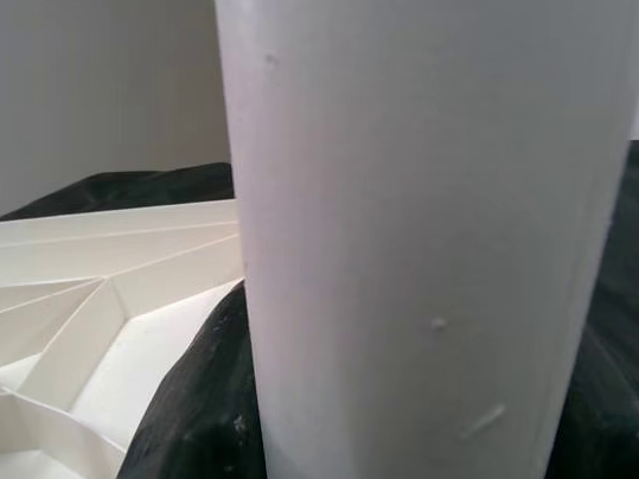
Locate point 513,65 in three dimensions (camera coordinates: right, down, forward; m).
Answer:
(0.019, -0.017, 0.045)

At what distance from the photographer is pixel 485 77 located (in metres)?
0.045

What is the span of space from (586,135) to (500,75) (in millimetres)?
13

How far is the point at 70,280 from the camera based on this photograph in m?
0.303

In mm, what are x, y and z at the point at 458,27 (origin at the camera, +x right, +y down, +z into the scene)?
(13, -20, 44)

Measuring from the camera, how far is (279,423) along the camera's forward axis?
0.060m

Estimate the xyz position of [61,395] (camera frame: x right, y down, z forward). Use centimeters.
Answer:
(-11.3, 6.8, 21.5)

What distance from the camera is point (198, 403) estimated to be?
59 millimetres

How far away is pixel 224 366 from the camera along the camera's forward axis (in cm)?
6.3

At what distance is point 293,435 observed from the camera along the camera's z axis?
5.9cm

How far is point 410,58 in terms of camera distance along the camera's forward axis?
46 millimetres

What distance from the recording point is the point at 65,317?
0.891 feet

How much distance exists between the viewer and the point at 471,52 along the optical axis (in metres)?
0.045

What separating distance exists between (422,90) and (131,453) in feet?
0.177

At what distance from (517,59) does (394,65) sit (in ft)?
0.039

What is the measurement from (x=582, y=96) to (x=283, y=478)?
57 millimetres
